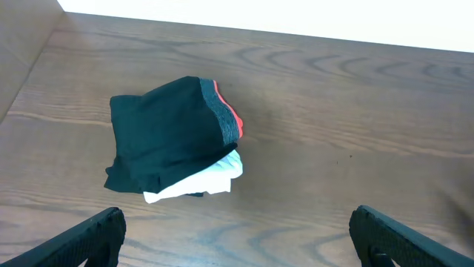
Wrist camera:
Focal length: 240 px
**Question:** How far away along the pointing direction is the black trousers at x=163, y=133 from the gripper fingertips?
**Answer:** about 0.322 m

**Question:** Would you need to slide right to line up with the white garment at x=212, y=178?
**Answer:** no

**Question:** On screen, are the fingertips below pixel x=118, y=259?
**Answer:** no

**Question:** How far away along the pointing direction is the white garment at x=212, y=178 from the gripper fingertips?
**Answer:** about 0.317 m

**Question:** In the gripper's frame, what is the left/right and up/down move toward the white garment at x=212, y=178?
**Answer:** 0.052 m to the left, 0.216 m down

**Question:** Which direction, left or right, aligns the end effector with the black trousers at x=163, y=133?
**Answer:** left

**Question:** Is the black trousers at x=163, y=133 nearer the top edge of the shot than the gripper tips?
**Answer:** yes

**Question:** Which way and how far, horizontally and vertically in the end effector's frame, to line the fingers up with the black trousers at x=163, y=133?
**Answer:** 0.137 m to the left, 0.121 m down

